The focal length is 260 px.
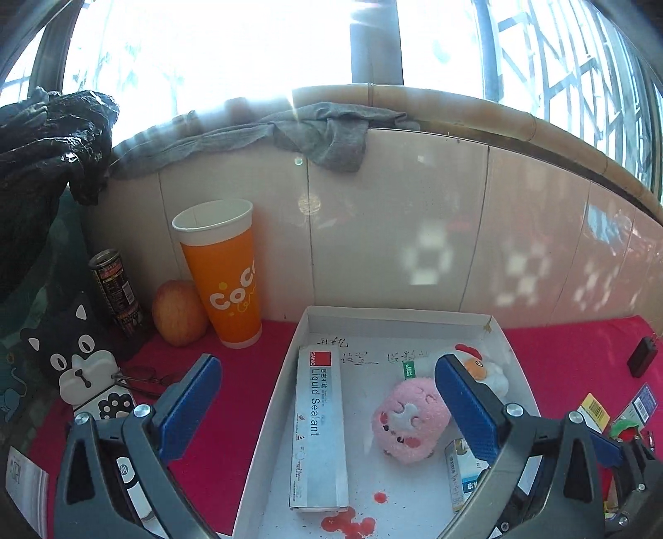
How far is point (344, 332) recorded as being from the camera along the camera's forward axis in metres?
0.321

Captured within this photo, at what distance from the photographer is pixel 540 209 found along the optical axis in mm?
231

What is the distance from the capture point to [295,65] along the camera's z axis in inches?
13.18

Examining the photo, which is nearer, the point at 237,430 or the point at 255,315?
the point at 237,430

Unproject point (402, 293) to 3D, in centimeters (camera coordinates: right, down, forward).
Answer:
(9.4, 1.6, 31.1)

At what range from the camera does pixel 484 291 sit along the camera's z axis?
0.978 ft

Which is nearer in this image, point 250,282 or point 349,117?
point 349,117

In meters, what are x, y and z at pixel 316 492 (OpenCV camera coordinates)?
(-0.009, 0.153, 0.139)

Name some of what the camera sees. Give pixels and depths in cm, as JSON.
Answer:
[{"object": "apple", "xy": [178, 313], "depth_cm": 26.9}, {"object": "white chicken plush", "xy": [483, 369], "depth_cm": 19.3}, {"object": "orange cup", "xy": [224, 274], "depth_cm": 23.8}, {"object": "long sealant box", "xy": [319, 427], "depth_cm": 18.8}, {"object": "white tray", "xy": [398, 316], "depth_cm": 30.9}, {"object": "pink plush", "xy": [408, 419], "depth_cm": 16.9}]

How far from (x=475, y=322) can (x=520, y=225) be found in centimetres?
14.1

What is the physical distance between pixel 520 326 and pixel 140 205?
599 millimetres

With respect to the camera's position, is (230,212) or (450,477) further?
(230,212)

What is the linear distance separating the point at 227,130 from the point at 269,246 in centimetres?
14.8

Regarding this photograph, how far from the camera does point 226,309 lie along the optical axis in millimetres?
261

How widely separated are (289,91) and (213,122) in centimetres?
9.5

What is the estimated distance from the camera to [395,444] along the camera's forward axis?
16.6 cm

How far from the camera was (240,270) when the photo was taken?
24.8 centimetres

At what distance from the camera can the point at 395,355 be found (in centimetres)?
29.2
